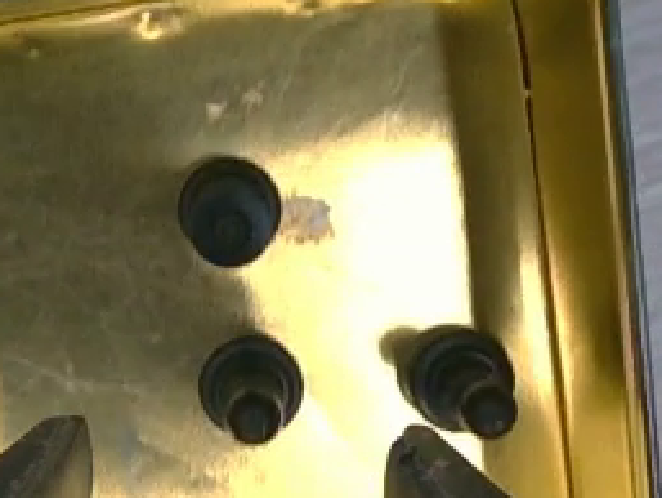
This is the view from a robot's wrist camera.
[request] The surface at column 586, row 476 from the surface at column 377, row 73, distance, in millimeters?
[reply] 87 mm
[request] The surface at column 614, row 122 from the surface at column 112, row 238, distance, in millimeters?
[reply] 95 mm
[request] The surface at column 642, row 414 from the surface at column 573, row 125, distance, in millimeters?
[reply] 49 mm
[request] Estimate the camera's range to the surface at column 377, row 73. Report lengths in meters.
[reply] Roughly 0.210 m from the viewpoint.
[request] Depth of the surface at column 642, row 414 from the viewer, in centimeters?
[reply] I'd say 17.4 cm.
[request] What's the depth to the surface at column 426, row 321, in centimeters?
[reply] That's 21.6 cm.
